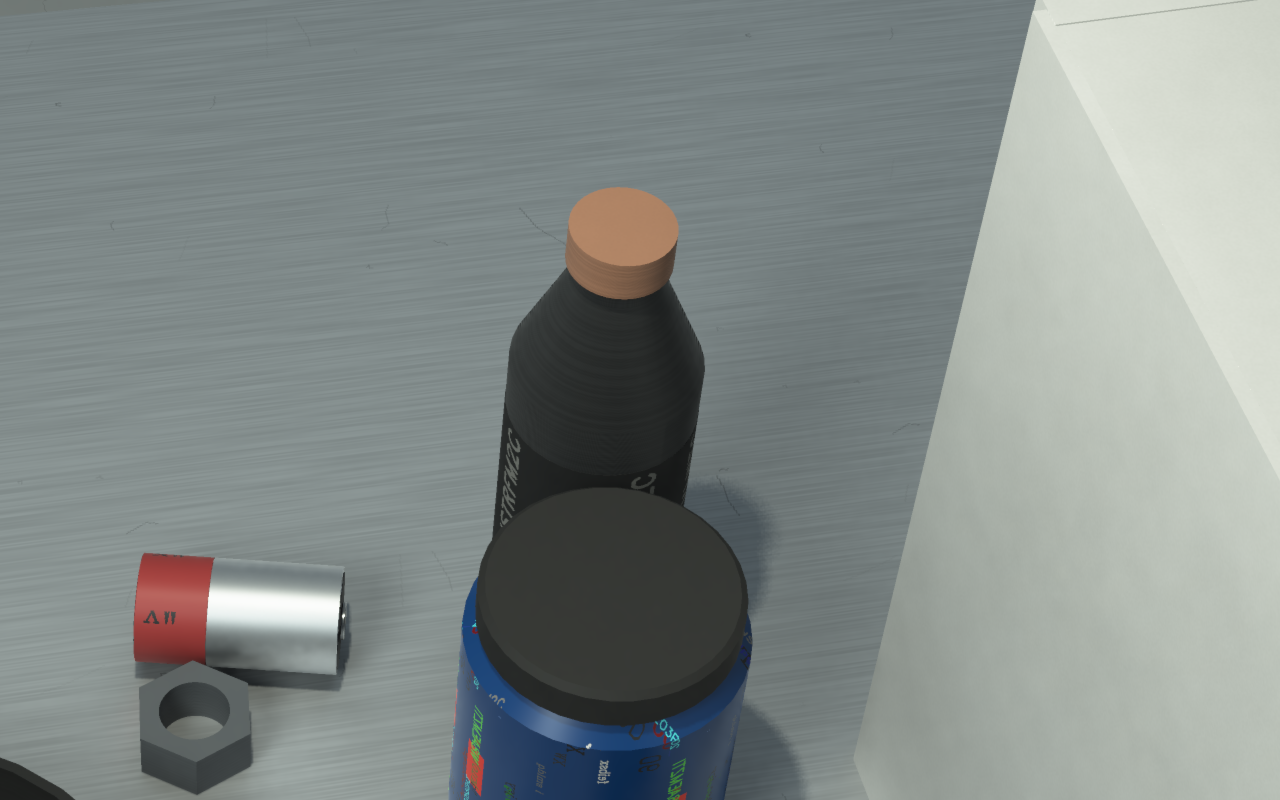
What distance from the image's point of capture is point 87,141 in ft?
3.724

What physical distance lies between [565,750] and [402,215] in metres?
0.302

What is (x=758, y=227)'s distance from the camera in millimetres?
1137

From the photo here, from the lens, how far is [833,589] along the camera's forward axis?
3.386 ft

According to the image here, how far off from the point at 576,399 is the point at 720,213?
253 mm

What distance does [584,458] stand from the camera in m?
0.911

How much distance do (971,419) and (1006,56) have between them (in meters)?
0.391

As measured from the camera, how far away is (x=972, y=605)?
865mm

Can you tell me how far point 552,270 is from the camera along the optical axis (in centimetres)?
111.4

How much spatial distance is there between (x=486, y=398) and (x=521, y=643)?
8.43 inches

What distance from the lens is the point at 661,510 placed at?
0.905 metres

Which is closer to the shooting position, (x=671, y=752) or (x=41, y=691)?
(x=671, y=752)

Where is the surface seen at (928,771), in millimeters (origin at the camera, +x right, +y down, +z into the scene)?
(82, 105, 921)

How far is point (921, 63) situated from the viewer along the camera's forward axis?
1.201 metres

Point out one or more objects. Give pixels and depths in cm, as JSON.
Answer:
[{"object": "jar", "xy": [601, 655], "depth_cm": 86.9}]

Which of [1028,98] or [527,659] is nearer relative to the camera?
[1028,98]

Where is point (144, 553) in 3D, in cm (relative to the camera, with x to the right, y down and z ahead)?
(-15.0, 4.6, 98.0)
